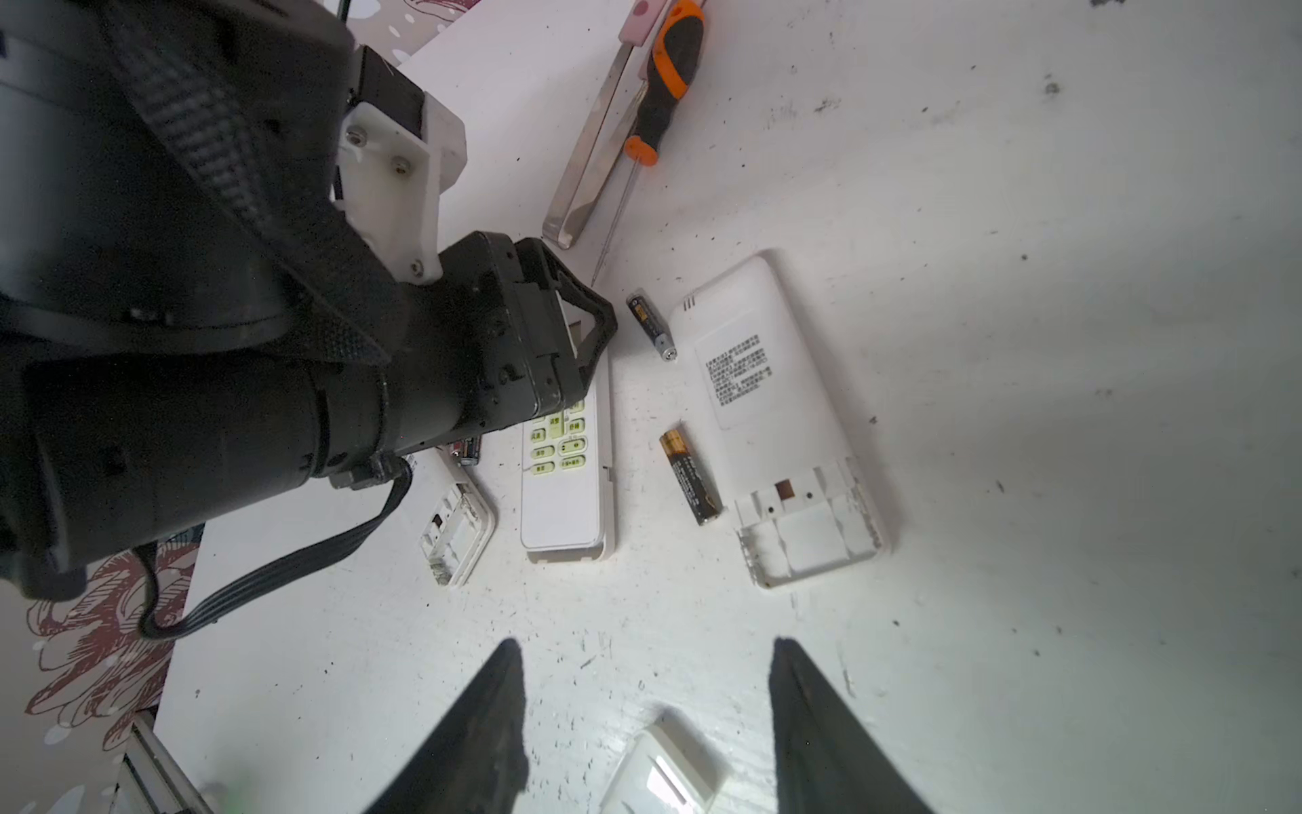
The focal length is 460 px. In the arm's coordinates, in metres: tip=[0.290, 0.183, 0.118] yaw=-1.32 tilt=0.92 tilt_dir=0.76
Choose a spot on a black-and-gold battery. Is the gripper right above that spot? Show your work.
Black-and-gold battery: pixel (698, 496)
Spot straight below the gripper: (791, 607)
Offset right in the picture ≈ -0.033 m
Offset up in the picture ≈ 0.043 m
Picture right, in the arm's axes = (cos(yaw), sin(yaw)) = (cos(-1.32), sin(-1.32)) = (0.248, -0.969)
Picture up, in the arm's axes = (-sin(yaw), cos(yaw)) = (0.969, 0.248)
Move = offset right × picture right + offset up × picture up = -0.033 × (0.248, -0.969) + 0.043 × (0.969, 0.248) = (0.033, 0.043) m
Goal = tip + move = (0.290, 0.183) + (0.033, 0.043) = (0.323, 0.226) m
Distance to move = √(0.033² + 0.043²) = 0.054 m
Lined up (within 0.02 m)? 0.054 ≥ 0.02, so no
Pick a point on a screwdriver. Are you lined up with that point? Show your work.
Screwdriver: pixel (675, 52)
Spot straight below the gripper: (791, 607)
Offset right in the picture ≈ -0.028 m
Offset up in the picture ≈ 0.263 m
Picture right, in the arm's axes = (cos(yaw), sin(yaw)) = (cos(-1.32), sin(-1.32)) = (0.248, -0.969)
Picture up, in the arm's axes = (-sin(yaw), cos(yaw)) = (0.969, 0.248)
Move = offset right × picture right + offset up × picture up = -0.028 × (0.248, -0.969) + 0.263 × (0.969, 0.248) = (0.248, 0.092) m
Goal = tip + move = (0.290, 0.183) + (0.248, 0.092) = (0.538, 0.275) m
Distance to move = √(0.248² + 0.092²) = 0.265 m
Lined up (within 0.02 m)? 0.265 ≥ 0.02, so no
